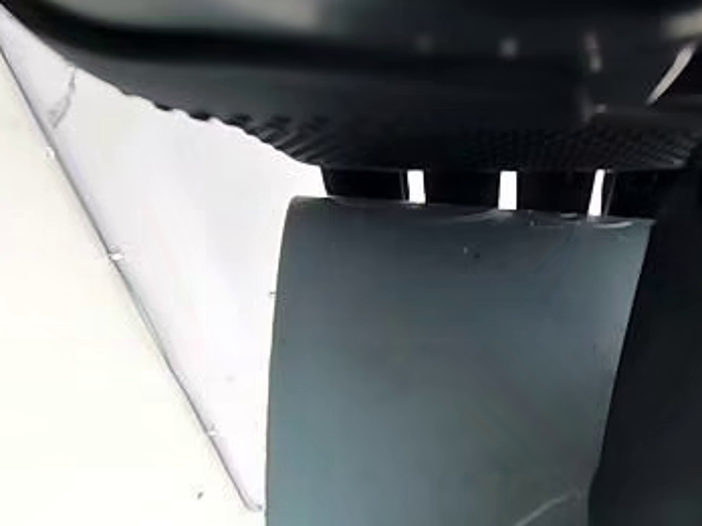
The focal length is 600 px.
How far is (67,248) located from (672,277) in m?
0.567

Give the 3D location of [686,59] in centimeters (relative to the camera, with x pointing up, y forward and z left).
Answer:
(1.7, 4.7, -2.7)

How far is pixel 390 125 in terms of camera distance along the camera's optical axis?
0.218 feet

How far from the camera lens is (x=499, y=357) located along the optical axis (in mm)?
89

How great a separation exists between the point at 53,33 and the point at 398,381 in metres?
0.057

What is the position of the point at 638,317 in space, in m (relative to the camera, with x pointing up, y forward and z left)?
(-0.006, 0.062, -0.032)

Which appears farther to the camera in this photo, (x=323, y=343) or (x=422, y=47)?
(x=323, y=343)

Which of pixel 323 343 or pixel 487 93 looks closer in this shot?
pixel 487 93

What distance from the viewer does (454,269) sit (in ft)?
0.308

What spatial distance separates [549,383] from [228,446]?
834mm

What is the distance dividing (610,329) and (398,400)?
0.035m

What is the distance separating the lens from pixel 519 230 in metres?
0.095

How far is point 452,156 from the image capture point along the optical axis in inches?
3.08

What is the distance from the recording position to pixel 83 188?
2.120 feet

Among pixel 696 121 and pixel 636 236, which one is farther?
pixel 636 236

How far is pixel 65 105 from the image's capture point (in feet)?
2.008

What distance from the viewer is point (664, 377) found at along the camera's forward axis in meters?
0.056

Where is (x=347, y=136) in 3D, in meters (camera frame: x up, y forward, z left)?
(0.014, 0.073, 0.000)

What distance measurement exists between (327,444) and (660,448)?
0.051 meters

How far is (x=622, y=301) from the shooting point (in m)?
0.087

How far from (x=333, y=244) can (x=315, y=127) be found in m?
0.030
